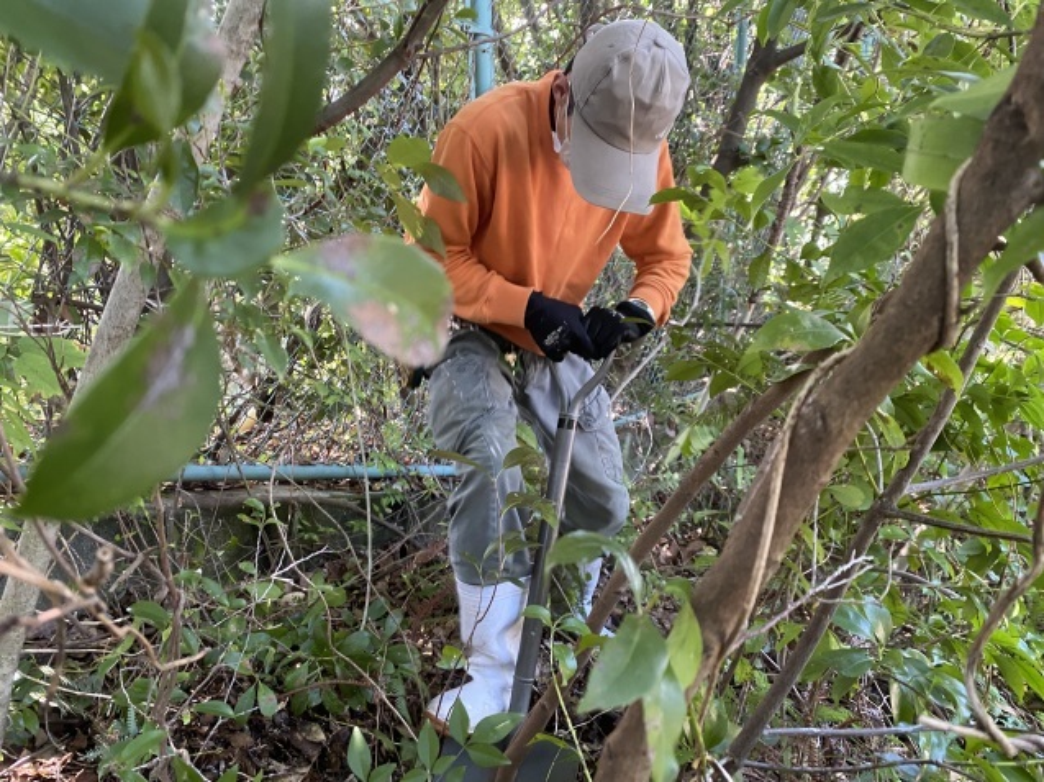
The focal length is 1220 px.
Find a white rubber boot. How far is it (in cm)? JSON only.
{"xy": [484, 653], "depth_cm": 238.3}
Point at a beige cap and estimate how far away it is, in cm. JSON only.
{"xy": [623, 112], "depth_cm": 243.3}
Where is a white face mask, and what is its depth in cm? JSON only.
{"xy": [559, 140], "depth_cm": 259.2}
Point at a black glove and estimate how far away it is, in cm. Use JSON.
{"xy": [558, 327], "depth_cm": 241.1}
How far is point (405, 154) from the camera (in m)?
1.616
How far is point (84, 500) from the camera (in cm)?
103.3
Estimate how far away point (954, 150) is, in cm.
119.0
